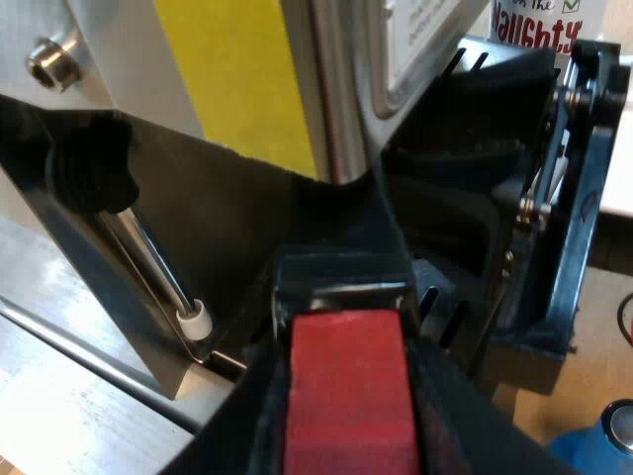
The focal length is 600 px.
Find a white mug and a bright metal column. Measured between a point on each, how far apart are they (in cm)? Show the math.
White mug: at (534, 25), depth: about 41.9 cm
Bright metal column: at (341, 99), depth: about 9.3 cm
Gap across the image: about 19.6 cm
Depth gap = 41.9 - 9.3 = 32.6 cm
Distance = sqrt(gap across the image^2 + depth gap^2) = sqrt(19.6^2 + 32.6^2) = 38.0 cm
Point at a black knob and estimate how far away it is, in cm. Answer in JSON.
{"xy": [89, 163], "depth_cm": 18.1}
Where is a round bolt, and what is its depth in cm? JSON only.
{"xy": [54, 61], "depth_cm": 11.5}
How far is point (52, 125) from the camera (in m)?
0.184
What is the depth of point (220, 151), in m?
0.245
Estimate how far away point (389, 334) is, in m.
0.100
